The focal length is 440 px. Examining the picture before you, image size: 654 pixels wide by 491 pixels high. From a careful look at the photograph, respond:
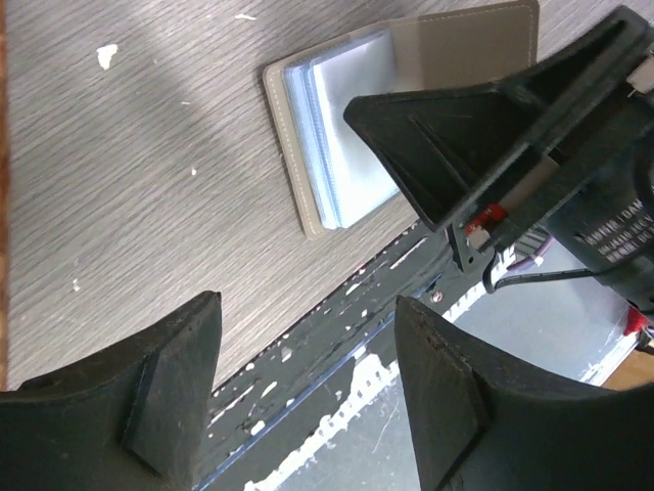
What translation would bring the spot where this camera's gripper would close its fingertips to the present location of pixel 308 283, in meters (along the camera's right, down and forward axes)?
(-0.006, 0.007, 0.143)

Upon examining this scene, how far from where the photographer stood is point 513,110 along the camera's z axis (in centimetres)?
17.4

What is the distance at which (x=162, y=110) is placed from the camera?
0.200 m

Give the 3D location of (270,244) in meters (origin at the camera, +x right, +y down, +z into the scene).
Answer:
(-0.034, 0.000, 0.263)

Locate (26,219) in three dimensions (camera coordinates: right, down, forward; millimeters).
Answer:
(-129, -11, 184)

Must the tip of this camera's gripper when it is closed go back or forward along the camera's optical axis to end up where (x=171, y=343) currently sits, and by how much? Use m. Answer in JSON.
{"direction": "back", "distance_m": 0.053}

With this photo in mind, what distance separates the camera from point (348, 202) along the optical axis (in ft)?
0.845

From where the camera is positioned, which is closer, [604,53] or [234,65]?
[604,53]

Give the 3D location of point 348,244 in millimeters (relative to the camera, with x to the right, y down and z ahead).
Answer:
(15, 0, 299)

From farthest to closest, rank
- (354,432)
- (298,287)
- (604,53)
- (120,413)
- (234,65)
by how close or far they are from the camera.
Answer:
(354,432) > (298,287) > (234,65) > (604,53) > (120,413)

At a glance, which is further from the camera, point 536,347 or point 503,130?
point 536,347

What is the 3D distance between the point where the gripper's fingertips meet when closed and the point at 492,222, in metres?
0.093

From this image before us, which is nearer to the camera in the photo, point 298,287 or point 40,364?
point 40,364

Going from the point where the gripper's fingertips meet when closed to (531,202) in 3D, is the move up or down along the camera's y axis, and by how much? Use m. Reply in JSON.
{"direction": "up", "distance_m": 0.035}

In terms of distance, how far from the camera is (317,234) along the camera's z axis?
27.9cm

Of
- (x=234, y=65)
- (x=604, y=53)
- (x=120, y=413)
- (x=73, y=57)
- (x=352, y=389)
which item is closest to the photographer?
(x=120, y=413)

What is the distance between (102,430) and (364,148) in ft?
0.695

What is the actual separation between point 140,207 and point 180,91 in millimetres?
58

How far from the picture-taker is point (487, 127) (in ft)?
0.599

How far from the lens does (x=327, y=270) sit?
29.7cm

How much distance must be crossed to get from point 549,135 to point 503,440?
0.127 metres

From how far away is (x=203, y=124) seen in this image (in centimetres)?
21.2

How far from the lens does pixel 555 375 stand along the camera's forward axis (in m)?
0.080

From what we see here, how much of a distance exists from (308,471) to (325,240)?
0.210 m

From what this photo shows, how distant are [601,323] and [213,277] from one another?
0.605 m

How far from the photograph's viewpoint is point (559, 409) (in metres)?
0.050

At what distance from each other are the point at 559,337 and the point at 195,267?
19.78 inches
